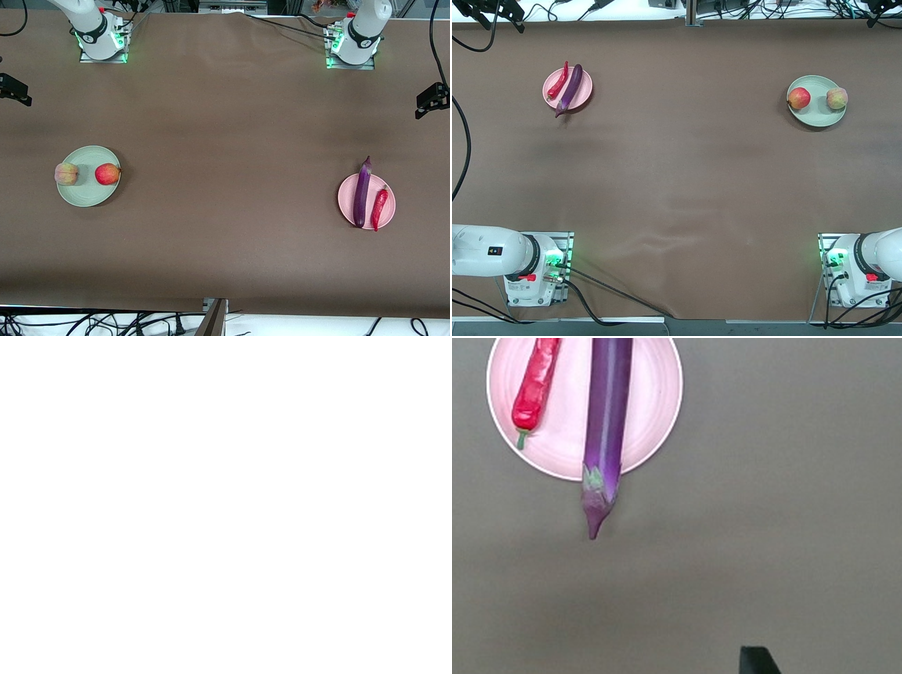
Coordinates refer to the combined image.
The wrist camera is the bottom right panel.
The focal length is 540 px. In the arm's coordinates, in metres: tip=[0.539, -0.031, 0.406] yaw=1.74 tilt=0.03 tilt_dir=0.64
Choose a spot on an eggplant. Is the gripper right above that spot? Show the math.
Eggplant: pixel (607, 387)
Where the gripper would land: (601, 479)
Gap right in the image: about 0.008 m
Gap up in the image: about 0.086 m
Image right, in the arm's axes = (cos(yaw), sin(yaw)) = (cos(1.74), sin(1.74)) = (-0.168, 0.986)
Image up, in the arm's axes = (-sin(yaw), cos(yaw)) = (-0.986, -0.168)
Move = gap right * image right + gap up * image up = 0.008 * (-0.168, 0.986) + 0.086 * (-0.986, -0.168) = (-0.086, -0.007) m
New position = tip + move = (0.539, -0.031) + (-0.086, -0.007) = (0.453, -0.038) m
Length of the move = sqrt((-0.086)^2 + (-0.007)^2) = 0.086 m
Lined up (within 0.02 m)? 0.086 >= 0.02, so no
